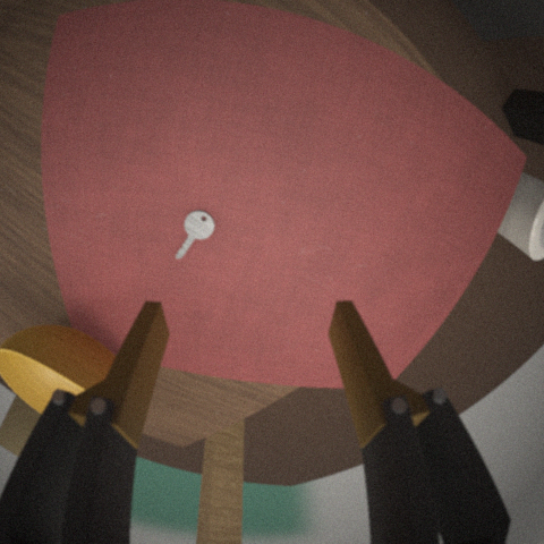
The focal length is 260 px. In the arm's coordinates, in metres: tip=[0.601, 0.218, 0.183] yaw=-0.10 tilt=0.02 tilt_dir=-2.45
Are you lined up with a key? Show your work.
Key: at (196, 229)
Spot straight below the gripper: (250, 227)
Offset right in the picture ≈ -0.038 m
Offset up in the picture ≈ 0.001 m
Picture right, in the arm's axes = (cos(yaw), sin(yaw)) = (cos(-0.10), sin(-0.10)) = (0.995, -0.100)
Picture up, in the arm's axes = (-sin(yaw), cos(yaw)) = (0.100, 0.995)
Move = offset right * picture right + offset up * picture up = -0.038 * (0.995, -0.100) + 0.001 * (0.100, 0.995) = (-0.038, 0.005) m
Target = tip + move = (0.601, 0.218) + (-0.038, 0.005) = (0.563, 0.223) m
Length of the move = sqrt((-0.038)^2 + 0.005^2) = 0.038 m
Lined up (within 0.02 m)? 0.038 >= 0.02, so no
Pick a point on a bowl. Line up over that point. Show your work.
Bowl: at (54, 355)
Spot straight below the gripper: (250, 227)
Offset right in the picture ≈ -0.165 m
Offset up in the picture ≈ -0.076 m
Picture right, in the arm's axes = (cos(yaw), sin(yaw)) = (cos(-0.10), sin(-0.10)) = (0.995, -0.100)
Picture up, in the arm's axes = (-sin(yaw), cos(yaw)) = (0.100, 0.995)
Move = offset right * picture right + offset up * picture up = -0.165 * (0.995, -0.100) + (-0.076) * (0.100, 0.995) = (-0.172, -0.059) m
Target = tip + move = (0.601, 0.218) + (-0.172, -0.059) = (0.429, 0.159) m
Length of the move = sqrt((-0.172)^2 + (-0.059)^2) = 0.182 m
Lined up to begin with (within 0.02 m)? 0.182 >= 0.02, so no
